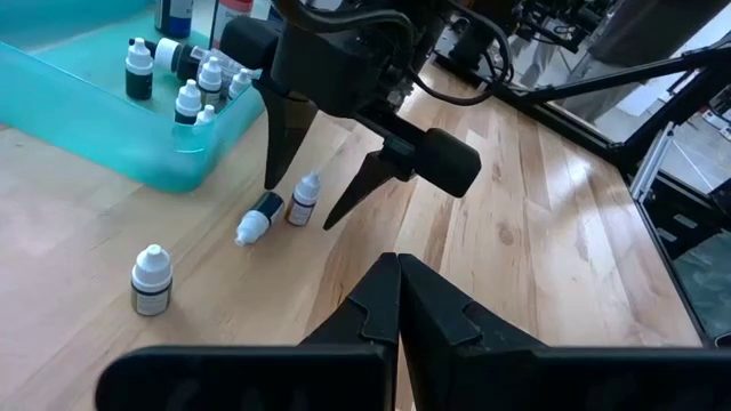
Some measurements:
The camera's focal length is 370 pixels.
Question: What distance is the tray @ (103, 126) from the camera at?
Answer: approximately 22.9 centimeters

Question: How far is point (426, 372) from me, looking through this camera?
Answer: approximately 7.4 centimeters

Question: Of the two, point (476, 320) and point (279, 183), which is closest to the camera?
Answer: point (476, 320)

